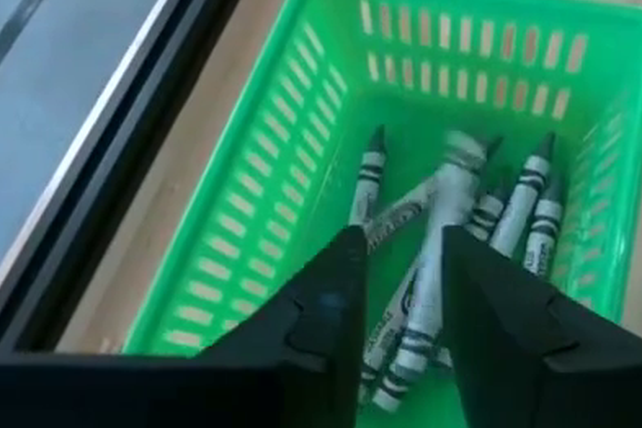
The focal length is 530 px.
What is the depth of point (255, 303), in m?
0.179
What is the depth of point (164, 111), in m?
0.228
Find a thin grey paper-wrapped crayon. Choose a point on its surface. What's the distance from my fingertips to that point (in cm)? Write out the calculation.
Where the fingertips would meet: at (408, 253), depth: about 11.0 cm
Thin grey paper-wrapped crayon: at (466, 154), depth: about 19.1 cm
Ahead = object depth - fingertip depth = 19.1 - 11.0 = 8.1 cm
Right of the fingertips: about 2.8 cm
Down from the fingertips: about -2.2 cm
Distance = sqrt(ahead^2 + right^2 + down^2) = sqrt(8.1^2 + 2.8^2 + (-2.2)^2) = 8.8 cm
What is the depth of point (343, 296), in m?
0.072
